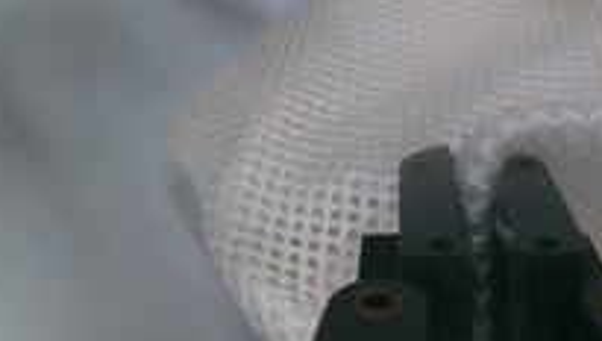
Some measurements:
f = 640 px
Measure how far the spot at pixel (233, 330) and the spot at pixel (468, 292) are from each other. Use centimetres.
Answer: I'd say 11.9 centimetres.
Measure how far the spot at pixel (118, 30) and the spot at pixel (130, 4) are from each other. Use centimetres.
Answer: I'd say 1.7 centimetres.
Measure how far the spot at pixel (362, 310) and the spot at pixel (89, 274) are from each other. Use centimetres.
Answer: I'd say 15.9 centimetres.
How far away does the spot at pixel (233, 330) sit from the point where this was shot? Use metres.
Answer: That's 0.185 metres.
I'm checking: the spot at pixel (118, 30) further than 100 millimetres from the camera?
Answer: Yes
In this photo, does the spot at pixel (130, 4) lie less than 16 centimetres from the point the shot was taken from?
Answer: No
